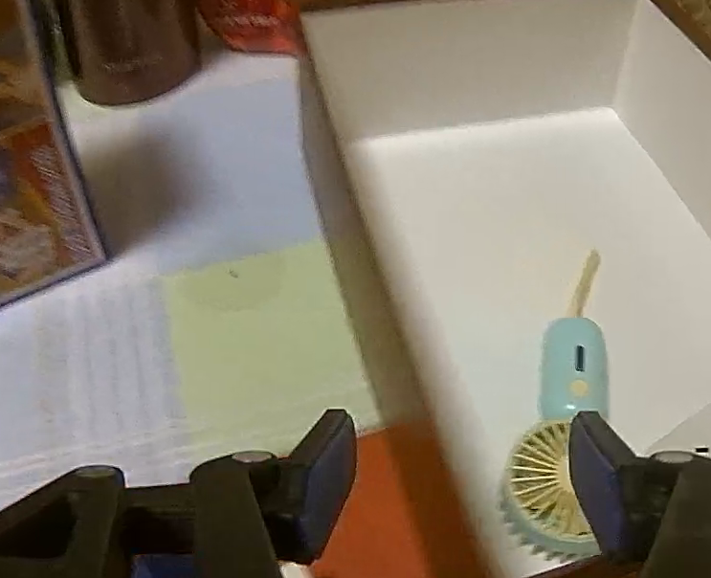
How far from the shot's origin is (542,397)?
337 mm

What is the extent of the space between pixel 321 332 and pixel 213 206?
12.2cm

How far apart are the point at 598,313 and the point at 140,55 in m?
0.372

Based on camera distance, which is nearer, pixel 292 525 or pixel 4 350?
pixel 292 525

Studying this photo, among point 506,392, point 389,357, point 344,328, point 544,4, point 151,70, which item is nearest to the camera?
point 389,357

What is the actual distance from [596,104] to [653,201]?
0.328ft

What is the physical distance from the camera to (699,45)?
39.2 cm

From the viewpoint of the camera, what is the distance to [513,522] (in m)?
0.300

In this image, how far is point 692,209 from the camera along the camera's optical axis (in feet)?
1.443

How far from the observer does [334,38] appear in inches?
16.52

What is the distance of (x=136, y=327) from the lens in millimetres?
396

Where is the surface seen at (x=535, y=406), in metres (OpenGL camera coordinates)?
(0.092, -0.061, -0.358)

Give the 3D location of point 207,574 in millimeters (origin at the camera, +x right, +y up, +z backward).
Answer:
(-17, -32, -75)

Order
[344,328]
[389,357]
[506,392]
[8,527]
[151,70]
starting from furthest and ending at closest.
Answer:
1. [151,70]
2. [344,328]
3. [506,392]
4. [389,357]
5. [8,527]

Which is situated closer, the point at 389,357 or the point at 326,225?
the point at 389,357

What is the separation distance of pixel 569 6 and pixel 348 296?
245mm

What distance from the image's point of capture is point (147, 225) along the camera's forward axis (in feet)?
1.458

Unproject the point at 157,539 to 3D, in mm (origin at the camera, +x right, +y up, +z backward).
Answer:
(-29, -35, -94)

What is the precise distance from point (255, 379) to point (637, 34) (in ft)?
1.133

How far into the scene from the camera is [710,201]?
417mm

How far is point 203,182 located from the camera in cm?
46.9

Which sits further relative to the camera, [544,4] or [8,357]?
[544,4]

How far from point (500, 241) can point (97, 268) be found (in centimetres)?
24.9
